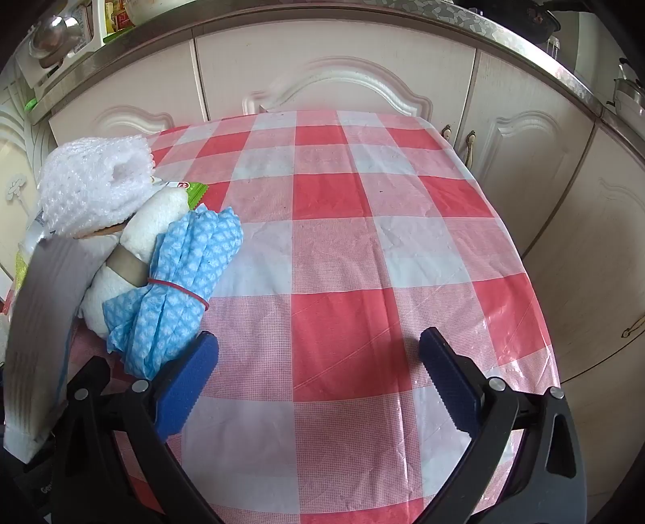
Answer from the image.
Input: How far into the scene is pixel (298,302), counting from the camera?
Output: 0.128 meters.
Input: Give me the range from the camera to pixel (153,355).
Output: 0.079 meters.
Input: What is the distance between the camera and pixel (177,315)?
Output: 0.092 meters.
Input: From where this photo was taken, how far away is pixel (222,161)?
Output: 0.219 meters.
Input: Given pixel (171,151) and pixel (355,324), return the one closer to the camera.
Output: Pixel (355,324).
Input: Give me the range from the camera to pixel (493,363).
Output: 0.101 meters.
